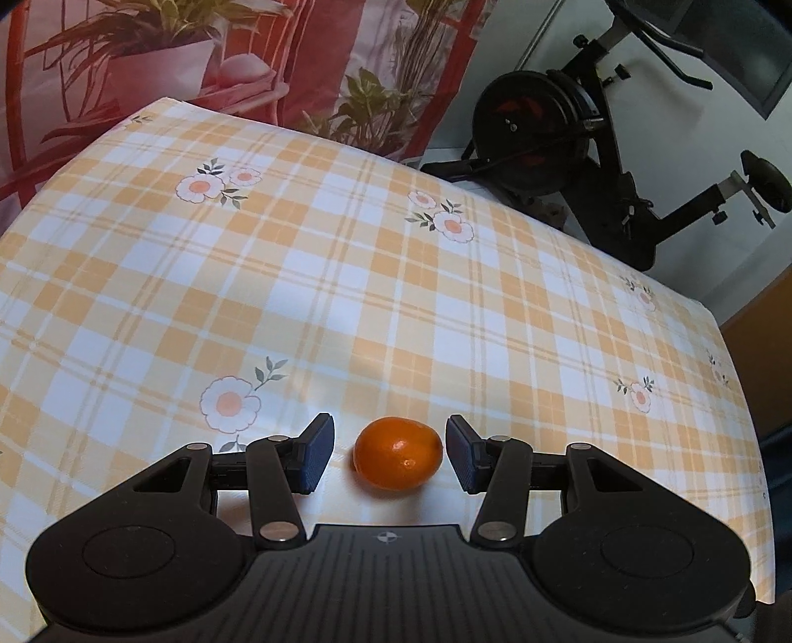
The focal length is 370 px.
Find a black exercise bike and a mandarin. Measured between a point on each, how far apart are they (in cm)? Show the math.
Black exercise bike: pixel (537, 126), depth ~ 101.5 cm
Mandarin: pixel (397, 454), depth ~ 15.4 cm
Difference in the image plane ~ 89.7 cm
Depth difference = 101.5 - 15.4 = 86.1 cm
Straight-line distance = sqrt(difference in the image plane**2 + depth difference**2) = sqrt(89.7**2 + 86.1**2) = 124.3 cm
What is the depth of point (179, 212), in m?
0.224
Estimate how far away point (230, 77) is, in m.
0.377
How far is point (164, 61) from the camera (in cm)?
28.4
